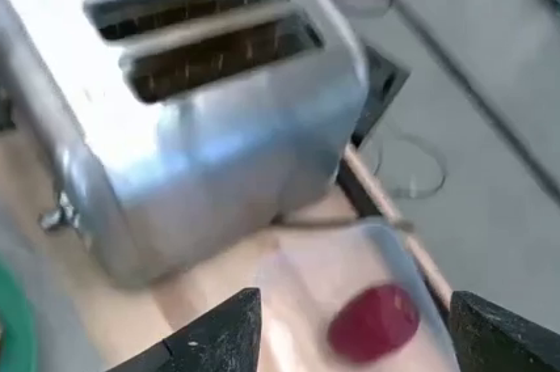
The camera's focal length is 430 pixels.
**Question:** Based on this wrist cam shot, is the red fruit left of where the TCP is now?
(A) No
(B) Yes
**Answer:** A

